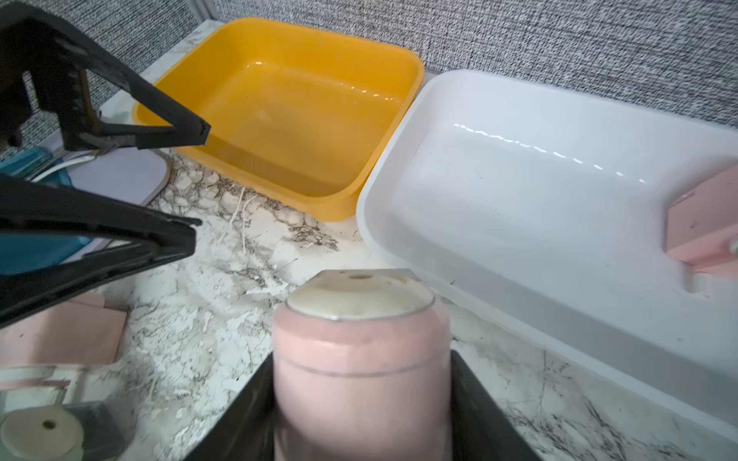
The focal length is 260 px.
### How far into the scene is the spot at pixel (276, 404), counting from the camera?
About 3.0 inches.

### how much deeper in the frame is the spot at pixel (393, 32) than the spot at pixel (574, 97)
About 7.3 inches.

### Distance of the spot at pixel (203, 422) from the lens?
About 9.5 inches.

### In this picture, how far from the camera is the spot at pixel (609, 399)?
About 8.5 inches.

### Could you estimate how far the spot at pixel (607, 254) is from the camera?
About 10.4 inches.

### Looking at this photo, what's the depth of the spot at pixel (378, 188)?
About 10.8 inches.

